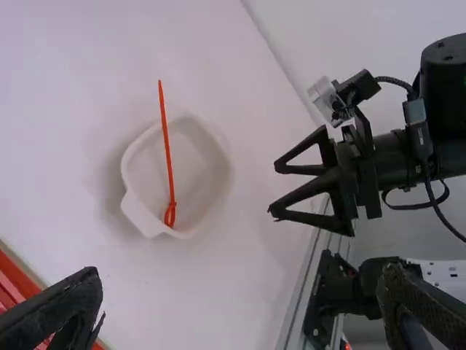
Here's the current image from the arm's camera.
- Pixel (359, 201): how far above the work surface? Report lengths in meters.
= 0.246
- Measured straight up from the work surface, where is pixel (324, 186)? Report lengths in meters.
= 0.232
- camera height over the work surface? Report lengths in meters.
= 0.332
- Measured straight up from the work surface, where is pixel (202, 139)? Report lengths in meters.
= 0.023
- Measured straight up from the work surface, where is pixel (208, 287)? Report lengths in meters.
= 0.000
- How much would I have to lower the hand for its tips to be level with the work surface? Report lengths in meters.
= 0.264
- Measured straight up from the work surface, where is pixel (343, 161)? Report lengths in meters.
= 0.248
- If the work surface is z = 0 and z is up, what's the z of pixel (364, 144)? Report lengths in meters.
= 0.267
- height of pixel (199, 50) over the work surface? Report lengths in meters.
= 0.000
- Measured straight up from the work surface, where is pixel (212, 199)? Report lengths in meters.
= 0.016
